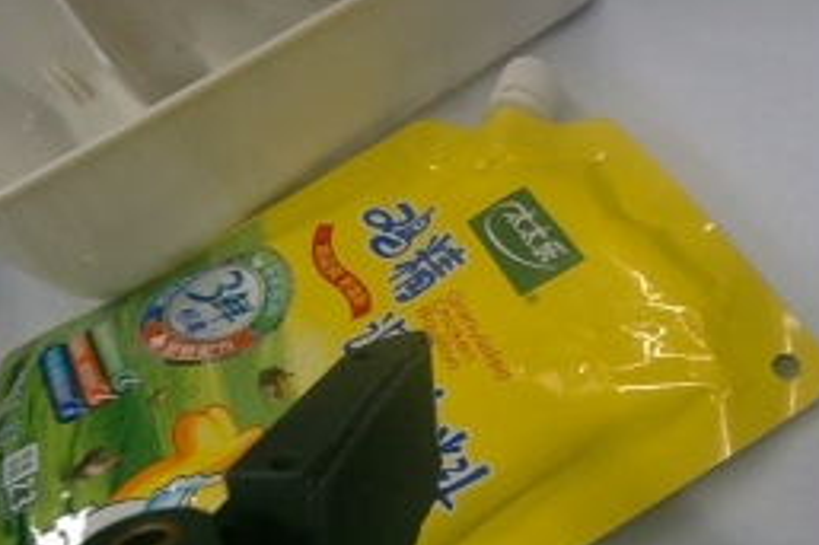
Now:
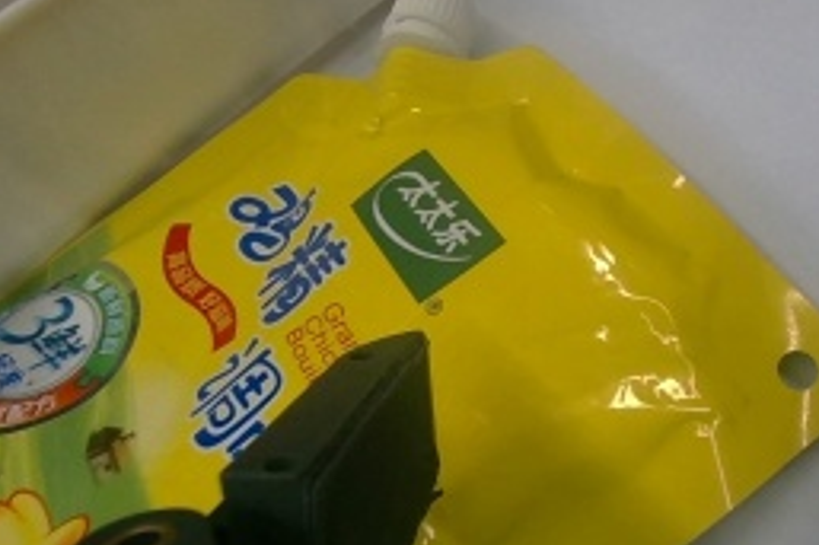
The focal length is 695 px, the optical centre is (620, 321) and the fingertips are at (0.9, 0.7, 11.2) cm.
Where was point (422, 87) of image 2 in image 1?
[521, 141]
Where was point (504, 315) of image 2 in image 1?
[581, 310]
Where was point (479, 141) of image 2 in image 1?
[565, 185]
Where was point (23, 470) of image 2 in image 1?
[214, 390]
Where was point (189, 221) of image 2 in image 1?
[332, 222]
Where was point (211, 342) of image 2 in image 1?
[350, 313]
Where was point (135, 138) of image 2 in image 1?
[291, 155]
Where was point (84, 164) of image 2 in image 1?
[253, 171]
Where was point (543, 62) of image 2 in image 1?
[614, 131]
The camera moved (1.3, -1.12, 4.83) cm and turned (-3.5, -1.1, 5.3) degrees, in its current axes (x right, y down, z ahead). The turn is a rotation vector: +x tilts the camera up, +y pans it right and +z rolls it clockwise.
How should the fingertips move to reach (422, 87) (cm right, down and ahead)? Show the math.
Match in image 1: (521, 141)
Lens distortion: small
Without the rotation = (521, 141) rotated by (3.5, 1.1, -5.3) degrees = (515, 105)
Parallax in x = 515 - 422 = 93 px
Pixels from centre = 515 - 620 = -105 px
Depth = (focal length * move right - pixels from centre * move ahead) / parallax = (695 * 1.3 - (-105) * 4.83) / 93 = (903.5 - (-507.15)) / 93 = 1410.65 / 93 = 15.2 cm
Right of the camera = (x - centre x) * depth / focal length = (422 - 620) * 15.2 / 695 = -4.3 cm
Down from the camera = (y - centre y) * depth / focal length = (87 - 321) * 15.2 / 695 = -5.1 cm
Offset = (right, down, depth) - fingertips = (-4.3, -5.1, 15.2) - (0.9, 0.7, 11.2) = (-5.2, -5.8, 4.0) cm
Would closing now pinch that exact spot? no
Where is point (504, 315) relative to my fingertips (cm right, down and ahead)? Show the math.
Match in image 1: (581, 310)
Lens distortion: small
Without the rotation = (581, 310) rotated by (3.5, 1.1, -5.3) degrees = (591, 271)
Parallax in x = 591 - 504 = 87 px
Pixels from centre = 591 - 620 = -29 px
Depth = (focal length * move right - pixels from centre * move ahead) / parallax = (695 * 1.3 - (-29) * 4.83) / 87 = (903.5 - (-140.07)) / 87 = 1043.57 / 87 = 12.0 cm
Right of the camera = (x - centre x) * depth / focal length = (504 - 620) * 12.0 / 695 = -2.0 cm
Down from the camera = (y - centre y) * depth / focal length = (315 - 321) * 12.0 / 695 = -0.1 cm
Offset = (right, down, depth) - fingertips = (-2.0, -0.1, 12.0) - (0.9, 0.7, 11.2) = (-2.9, -0.8, 0.8) cm
Would closing now pinch that exact spot? maybe
